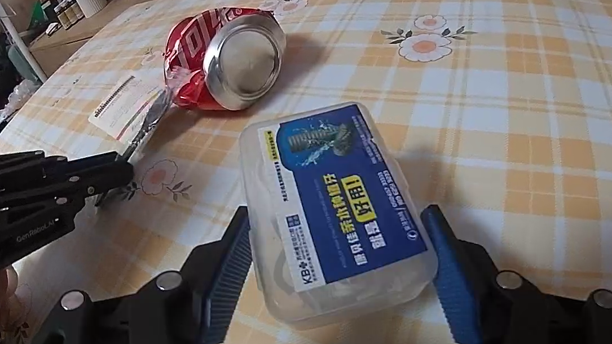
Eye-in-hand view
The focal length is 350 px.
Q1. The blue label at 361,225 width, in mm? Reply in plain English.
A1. Width-wise, the blue label at 361,225 comes in at 32 mm.

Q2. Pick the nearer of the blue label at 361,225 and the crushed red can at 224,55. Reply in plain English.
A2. In the comparison between the blue label at 361,225 and the crushed red can at 224,55, the closer to the camera is the blue label.

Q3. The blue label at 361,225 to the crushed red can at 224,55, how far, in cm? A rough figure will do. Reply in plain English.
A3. The direct distance between the blue label at 361,225 and the crushed red can at 224,55 works out to 15 cm.

